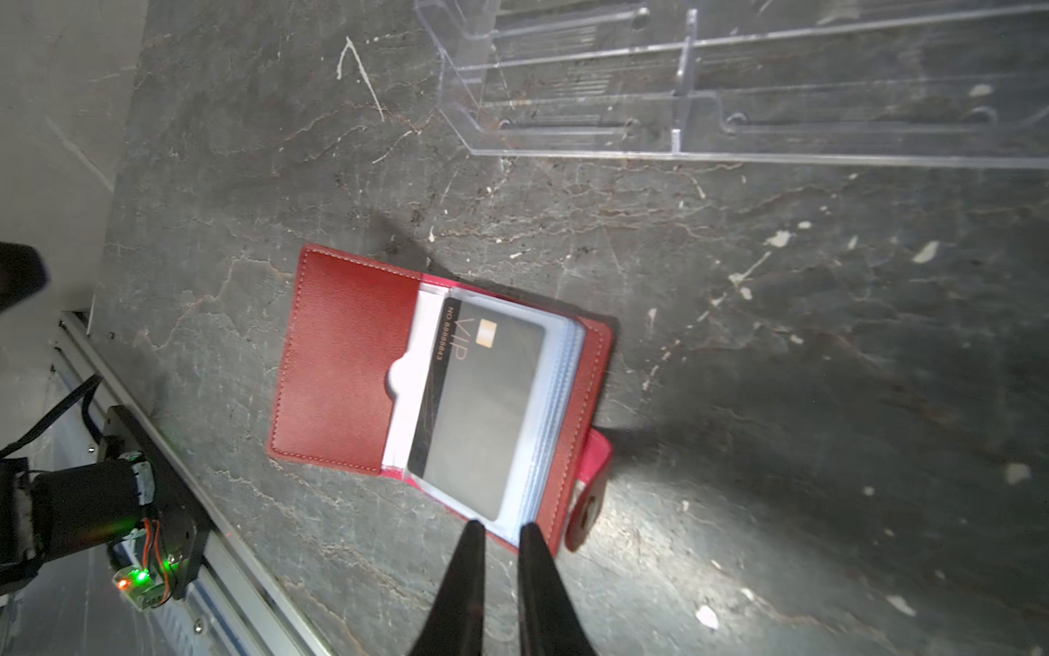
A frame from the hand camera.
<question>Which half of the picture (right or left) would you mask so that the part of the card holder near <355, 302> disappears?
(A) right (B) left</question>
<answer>B</answer>
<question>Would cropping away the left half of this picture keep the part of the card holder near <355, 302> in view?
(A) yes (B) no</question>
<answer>B</answer>
